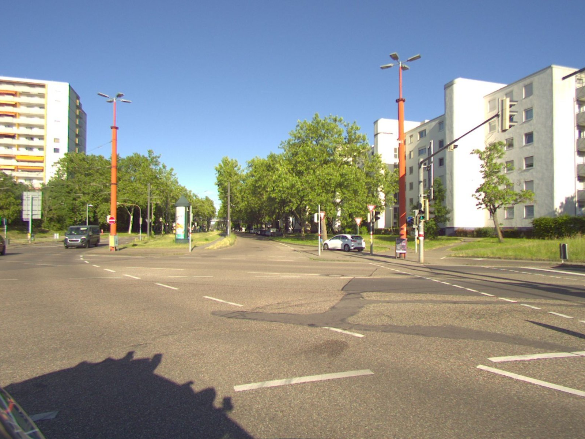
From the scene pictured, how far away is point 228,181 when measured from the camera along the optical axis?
58.7 metres

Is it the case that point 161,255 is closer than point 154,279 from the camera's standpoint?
No

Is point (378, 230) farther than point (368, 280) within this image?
Yes

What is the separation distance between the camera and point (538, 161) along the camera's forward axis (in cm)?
4112

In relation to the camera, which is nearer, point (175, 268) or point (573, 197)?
point (175, 268)

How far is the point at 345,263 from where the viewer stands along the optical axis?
21.5m

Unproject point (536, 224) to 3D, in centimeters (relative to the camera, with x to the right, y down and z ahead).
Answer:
(2346, 43, 3515)

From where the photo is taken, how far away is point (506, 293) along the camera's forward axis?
9.20m

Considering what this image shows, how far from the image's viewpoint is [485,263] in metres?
21.0

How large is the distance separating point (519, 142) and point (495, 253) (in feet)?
74.7

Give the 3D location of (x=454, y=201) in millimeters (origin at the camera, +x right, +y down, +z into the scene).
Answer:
(21288, -2362, 48058)

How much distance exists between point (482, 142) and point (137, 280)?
49.2 meters

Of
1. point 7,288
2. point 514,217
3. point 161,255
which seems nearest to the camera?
point 7,288

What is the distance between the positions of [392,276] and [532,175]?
37.2m

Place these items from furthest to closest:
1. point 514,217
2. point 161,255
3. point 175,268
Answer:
point 514,217, point 161,255, point 175,268

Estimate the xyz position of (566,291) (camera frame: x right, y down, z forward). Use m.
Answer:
(7.15, 1.83, 9.57)

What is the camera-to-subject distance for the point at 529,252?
26751mm

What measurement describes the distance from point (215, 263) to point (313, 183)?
23155mm

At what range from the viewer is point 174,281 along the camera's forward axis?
12414 millimetres

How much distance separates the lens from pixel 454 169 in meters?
48.1

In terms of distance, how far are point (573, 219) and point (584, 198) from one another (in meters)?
9.54

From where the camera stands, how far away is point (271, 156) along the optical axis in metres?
50.8

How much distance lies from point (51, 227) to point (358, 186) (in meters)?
63.9
